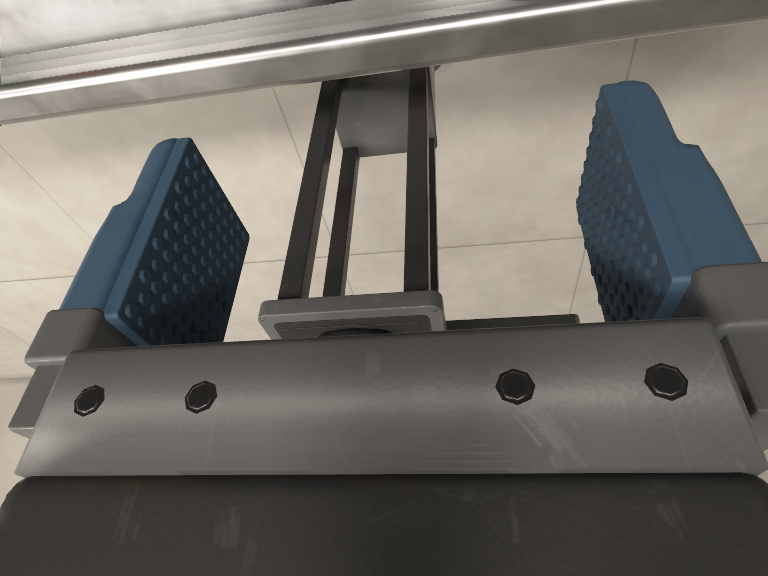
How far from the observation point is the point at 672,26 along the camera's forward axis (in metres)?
0.384

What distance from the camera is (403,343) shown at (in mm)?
69

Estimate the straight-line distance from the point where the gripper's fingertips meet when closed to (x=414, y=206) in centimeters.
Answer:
44.6

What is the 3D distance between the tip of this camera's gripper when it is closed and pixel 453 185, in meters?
1.465

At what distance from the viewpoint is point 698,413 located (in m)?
0.057

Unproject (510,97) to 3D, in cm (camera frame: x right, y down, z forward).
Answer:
(33.2, -49.9, 129.0)

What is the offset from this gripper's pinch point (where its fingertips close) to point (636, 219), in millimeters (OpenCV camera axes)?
(42, 18, -41)

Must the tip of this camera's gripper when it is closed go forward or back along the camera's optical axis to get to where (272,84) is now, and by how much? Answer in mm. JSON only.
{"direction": "forward", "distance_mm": 312}

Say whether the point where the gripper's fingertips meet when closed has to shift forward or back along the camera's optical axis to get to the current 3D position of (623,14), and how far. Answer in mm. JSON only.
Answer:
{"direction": "forward", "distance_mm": 250}

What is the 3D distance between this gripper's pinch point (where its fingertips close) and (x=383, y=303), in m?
0.355

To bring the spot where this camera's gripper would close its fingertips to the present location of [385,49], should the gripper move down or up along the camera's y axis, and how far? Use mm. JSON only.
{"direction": "up", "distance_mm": 168}

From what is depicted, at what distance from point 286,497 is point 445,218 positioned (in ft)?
5.403

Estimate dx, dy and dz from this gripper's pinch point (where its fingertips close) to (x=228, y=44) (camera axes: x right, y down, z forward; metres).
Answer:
(-0.138, -0.182, 0.300)

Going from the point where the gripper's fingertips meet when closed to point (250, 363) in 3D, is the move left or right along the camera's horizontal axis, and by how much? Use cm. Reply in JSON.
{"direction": "left", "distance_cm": 2.2}

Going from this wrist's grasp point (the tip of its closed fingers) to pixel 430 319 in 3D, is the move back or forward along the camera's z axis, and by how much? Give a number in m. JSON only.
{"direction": "forward", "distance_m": 0.360}

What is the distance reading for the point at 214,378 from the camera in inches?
2.79

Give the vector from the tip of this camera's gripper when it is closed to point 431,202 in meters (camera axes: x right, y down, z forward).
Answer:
(0.070, -0.102, 0.630)

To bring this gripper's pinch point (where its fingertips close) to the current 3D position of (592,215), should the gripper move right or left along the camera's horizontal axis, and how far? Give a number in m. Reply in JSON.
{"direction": "right", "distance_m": 0.048}

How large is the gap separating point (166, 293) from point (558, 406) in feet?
0.271

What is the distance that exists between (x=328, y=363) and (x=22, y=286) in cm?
257.8
